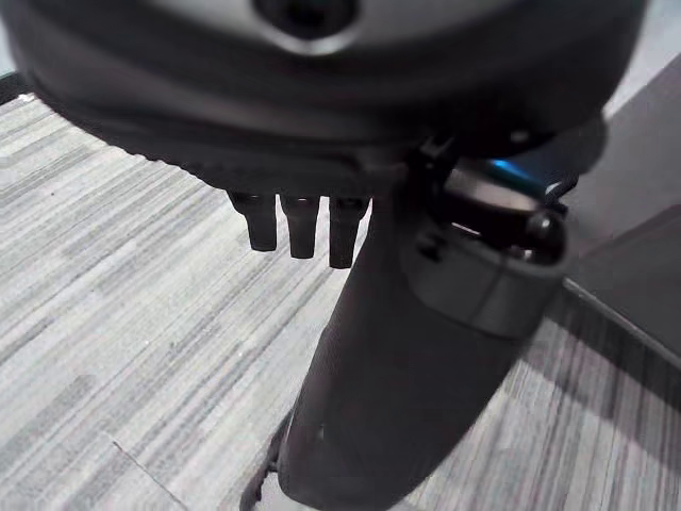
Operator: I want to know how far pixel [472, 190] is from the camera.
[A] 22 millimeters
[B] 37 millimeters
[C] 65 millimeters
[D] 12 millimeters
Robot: C
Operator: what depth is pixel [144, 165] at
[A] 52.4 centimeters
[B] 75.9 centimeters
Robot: B
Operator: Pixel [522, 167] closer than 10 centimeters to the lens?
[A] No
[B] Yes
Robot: B
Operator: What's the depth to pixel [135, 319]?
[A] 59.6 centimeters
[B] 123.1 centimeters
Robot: A
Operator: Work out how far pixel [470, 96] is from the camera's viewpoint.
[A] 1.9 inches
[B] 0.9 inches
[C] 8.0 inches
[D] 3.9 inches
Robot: A
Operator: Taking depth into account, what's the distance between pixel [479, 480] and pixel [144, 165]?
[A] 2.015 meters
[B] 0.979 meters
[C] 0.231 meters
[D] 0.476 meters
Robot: B
